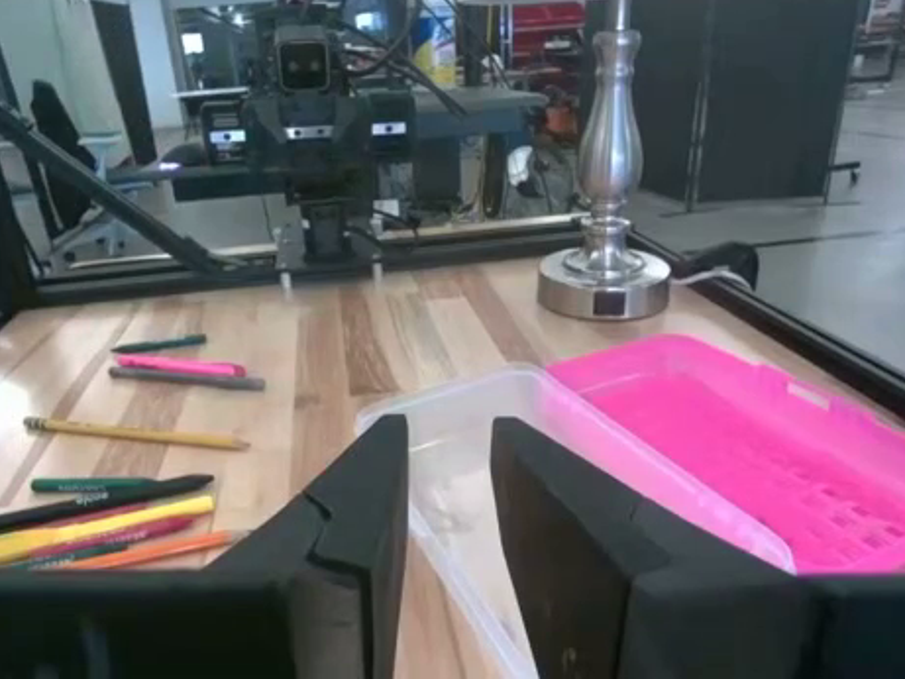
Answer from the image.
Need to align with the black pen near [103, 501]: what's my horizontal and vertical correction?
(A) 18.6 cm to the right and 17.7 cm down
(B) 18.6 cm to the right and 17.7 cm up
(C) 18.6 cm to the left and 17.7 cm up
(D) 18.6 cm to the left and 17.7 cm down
D
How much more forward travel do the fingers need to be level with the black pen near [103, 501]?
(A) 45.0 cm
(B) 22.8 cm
B
